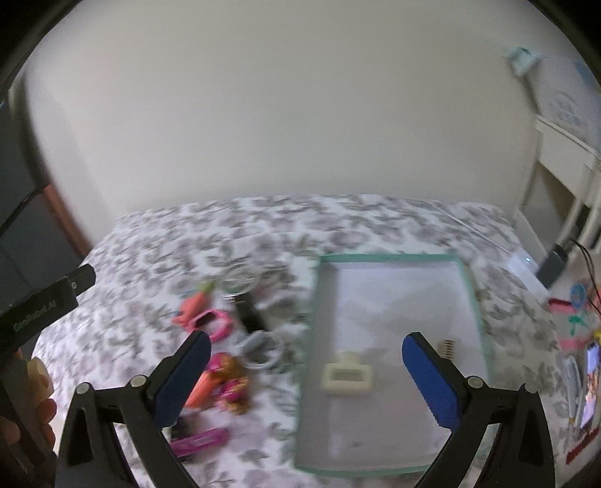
Prompt: Which object, the spot at [175, 342] or the spot at [347, 443], has more distance to the camera?
Response: spot at [175, 342]

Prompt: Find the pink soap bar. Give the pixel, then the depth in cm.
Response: No pink soap bar visible.

